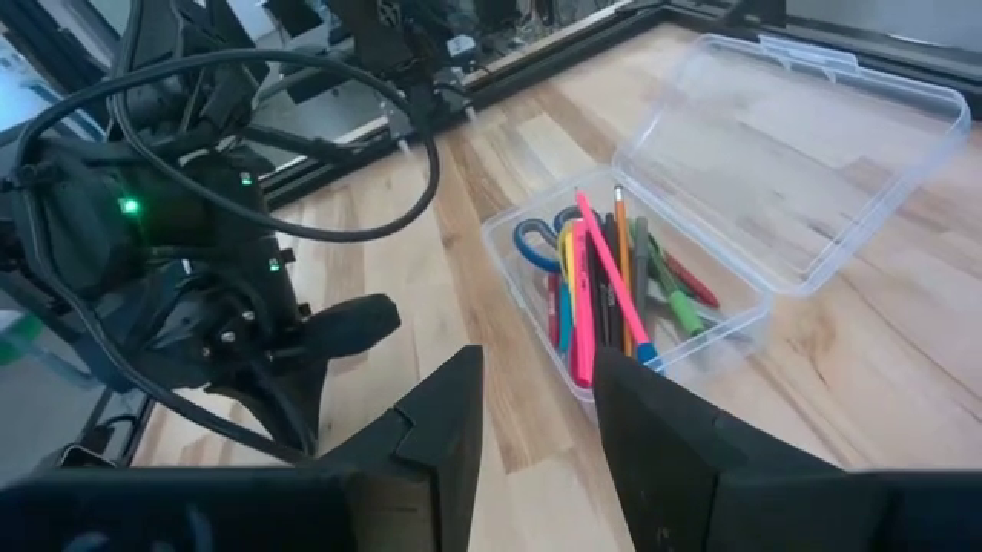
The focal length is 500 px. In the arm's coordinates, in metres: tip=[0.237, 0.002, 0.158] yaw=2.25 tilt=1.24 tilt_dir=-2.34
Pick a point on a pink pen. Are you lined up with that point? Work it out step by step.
Pink pen: pixel (646, 347)
Where the gripper would land if lowered vertically: below the picture
Offset right in the picture ≈ 0.030 m
Offset up in the picture ≈ 0.123 m
Picture right, in the arm's axes = (cos(yaw), sin(yaw)) = (cos(2.25), sin(2.25)) = (-0.628, 0.778)
Picture up, in the arm's axes = (-sin(yaw), cos(yaw)) = (-0.778, -0.628)
Move = offset right × picture right + offset up × picture up = 0.030 × (-0.628, 0.778) + 0.123 × (-0.778, -0.628) = (-0.115, -0.054) m
Target = tip + move = (0.237, 0.002) + (-0.115, -0.054) = (0.122, -0.052) m
Length of the move = √((-0.115)² + (-0.054)²) = 0.127 m
Lined up (within 0.02 m)? 0.127 ≥ 0.02, so no
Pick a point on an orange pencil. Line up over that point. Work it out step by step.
Orange pencil: pixel (619, 189)
Where the gripper would land if lowered vertically: below the picture
Offset right in the picture ≈ 0.045 m
Offset up in the picture ≈ 0.282 m
Picture right, in the arm's axes = (cos(yaw), sin(yaw)) = (cos(2.25), sin(2.25)) = (-0.628, 0.778)
Picture up, in the arm's axes = (-sin(yaw), cos(yaw)) = (-0.778, -0.628)
Move = offset right × picture right + offset up × picture up = 0.045 × (-0.628, 0.778) + 0.282 × (-0.778, -0.628) = (-0.248, -0.142) m
Target = tip + move = (0.237, 0.002) + (-0.248, -0.142) = (-0.011, -0.140) m
Length of the move = √((-0.248)² + (-0.142)²) = 0.286 m
Lined up before moving (within 0.02 m)? 0.286 ≥ 0.02, so no
